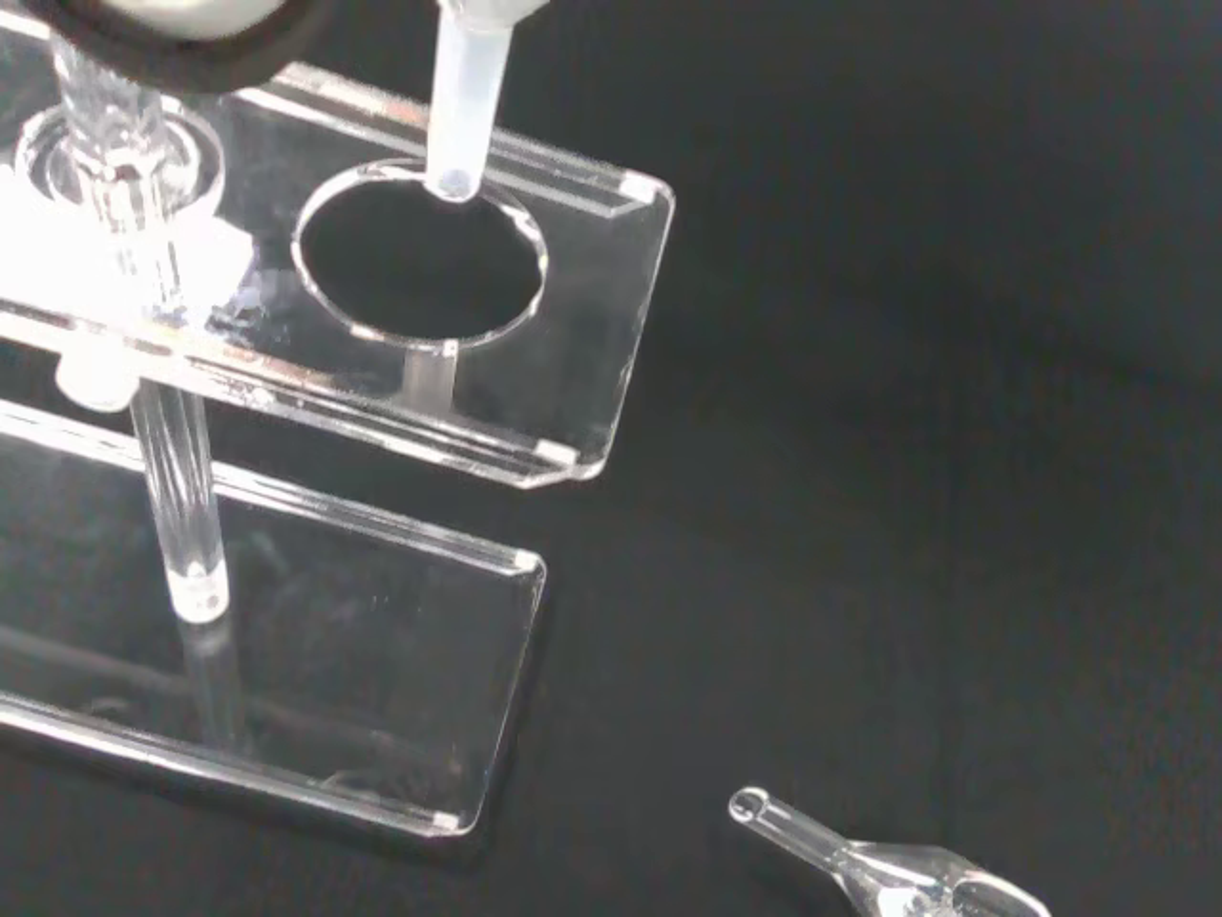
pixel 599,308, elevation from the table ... 0.187m
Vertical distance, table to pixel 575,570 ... 0.000m
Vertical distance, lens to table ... 0.350m
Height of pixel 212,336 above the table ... 0.185m
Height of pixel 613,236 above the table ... 0.186m
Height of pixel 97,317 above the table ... 0.184m
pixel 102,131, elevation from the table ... 0.192m
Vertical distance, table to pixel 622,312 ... 0.187m
